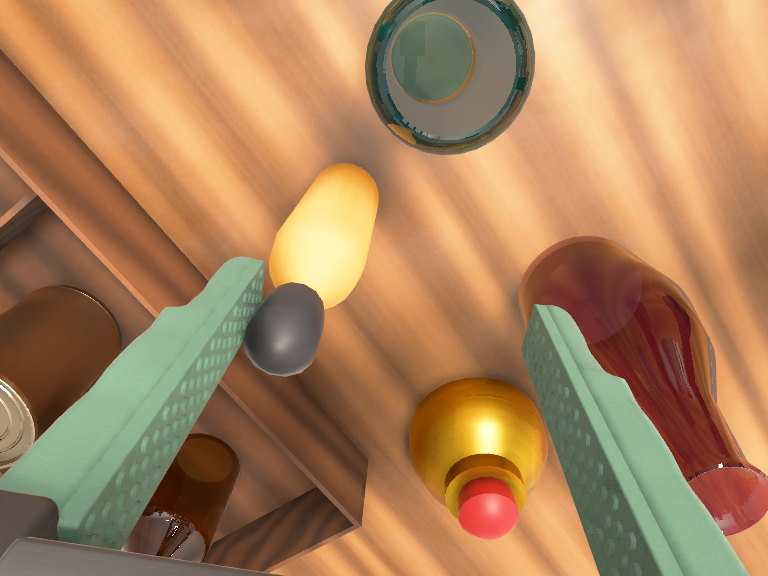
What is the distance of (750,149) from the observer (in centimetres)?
27.4

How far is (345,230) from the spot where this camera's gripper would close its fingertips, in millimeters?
44

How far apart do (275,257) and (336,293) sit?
0.082 feet

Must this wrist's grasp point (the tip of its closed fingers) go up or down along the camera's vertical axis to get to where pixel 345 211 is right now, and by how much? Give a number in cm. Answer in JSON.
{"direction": "up", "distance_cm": 3.5}

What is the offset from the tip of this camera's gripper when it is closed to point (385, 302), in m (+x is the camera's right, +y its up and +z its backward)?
(-0.003, -0.003, -0.150)

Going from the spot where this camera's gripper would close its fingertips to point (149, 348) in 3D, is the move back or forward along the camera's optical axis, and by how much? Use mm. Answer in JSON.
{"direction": "back", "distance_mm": 57}

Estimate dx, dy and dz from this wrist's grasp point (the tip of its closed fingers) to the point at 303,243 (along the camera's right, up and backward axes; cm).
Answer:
(-3.1, 2.1, -1.7)

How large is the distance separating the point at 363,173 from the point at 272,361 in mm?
160

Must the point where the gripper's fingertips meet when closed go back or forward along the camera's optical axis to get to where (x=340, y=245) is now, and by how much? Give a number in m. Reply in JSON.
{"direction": "forward", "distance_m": 0.022}

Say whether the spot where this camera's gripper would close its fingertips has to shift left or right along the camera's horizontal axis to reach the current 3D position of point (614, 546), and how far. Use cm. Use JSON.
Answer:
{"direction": "right", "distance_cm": 3.6}

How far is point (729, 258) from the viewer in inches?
11.71

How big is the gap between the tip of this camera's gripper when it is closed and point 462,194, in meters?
0.139

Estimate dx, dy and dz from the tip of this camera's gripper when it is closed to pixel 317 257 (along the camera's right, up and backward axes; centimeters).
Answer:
(-2.5, 1.6, -1.3)

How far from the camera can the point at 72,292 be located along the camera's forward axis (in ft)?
1.034

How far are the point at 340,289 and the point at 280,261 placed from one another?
0.073 ft

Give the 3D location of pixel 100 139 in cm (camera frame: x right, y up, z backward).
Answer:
(-14.8, 7.8, -28.8)

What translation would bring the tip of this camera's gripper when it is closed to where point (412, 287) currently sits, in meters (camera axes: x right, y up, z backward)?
(0.013, 0.006, -0.145)

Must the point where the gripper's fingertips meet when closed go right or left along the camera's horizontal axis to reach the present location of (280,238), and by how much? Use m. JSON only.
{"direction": "left", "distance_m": 0.040}

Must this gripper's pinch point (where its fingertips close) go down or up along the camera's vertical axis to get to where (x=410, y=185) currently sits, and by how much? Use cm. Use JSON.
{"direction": "up", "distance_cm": 6.0}

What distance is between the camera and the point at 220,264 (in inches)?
12.32
